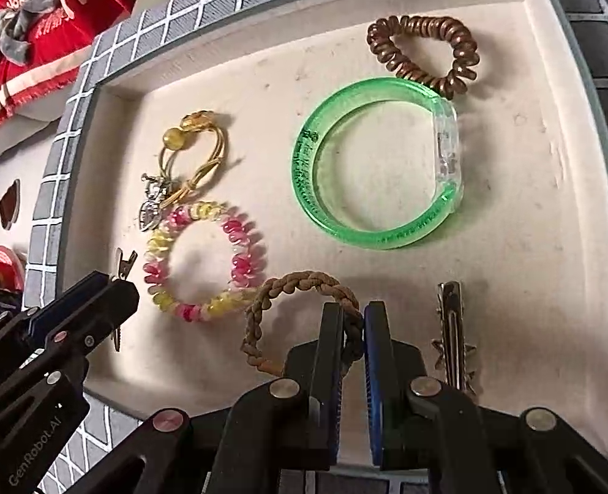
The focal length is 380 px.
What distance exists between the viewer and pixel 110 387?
195mm

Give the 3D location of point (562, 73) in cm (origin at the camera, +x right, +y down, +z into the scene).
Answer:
(10.3, -7.0, 11.5)

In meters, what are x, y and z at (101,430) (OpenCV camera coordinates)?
(-0.151, 0.134, 0.223)

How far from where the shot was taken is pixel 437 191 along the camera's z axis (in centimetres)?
13.3

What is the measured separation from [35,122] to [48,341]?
63.12 inches

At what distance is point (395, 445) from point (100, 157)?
0.263 m

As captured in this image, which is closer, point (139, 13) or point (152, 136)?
point (152, 136)

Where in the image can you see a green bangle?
[330,194]

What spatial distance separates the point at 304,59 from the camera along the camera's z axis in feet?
0.614

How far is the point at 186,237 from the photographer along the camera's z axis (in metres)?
0.200

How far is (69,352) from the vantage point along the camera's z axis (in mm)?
128

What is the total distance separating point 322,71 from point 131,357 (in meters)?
0.199

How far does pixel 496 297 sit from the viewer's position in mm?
129

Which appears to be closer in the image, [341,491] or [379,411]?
[379,411]

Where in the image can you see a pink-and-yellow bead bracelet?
[165, 274]

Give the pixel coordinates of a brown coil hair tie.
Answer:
(422, 48)

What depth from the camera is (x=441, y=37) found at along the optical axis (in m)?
0.142

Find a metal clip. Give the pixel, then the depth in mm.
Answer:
(452, 335), 127 mm

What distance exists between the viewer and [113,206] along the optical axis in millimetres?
240

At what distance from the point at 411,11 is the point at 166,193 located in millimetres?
168

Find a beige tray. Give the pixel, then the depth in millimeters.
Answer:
[575,145], 117 millimeters

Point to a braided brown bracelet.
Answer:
(293, 286)

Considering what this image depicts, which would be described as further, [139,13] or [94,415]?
[139,13]
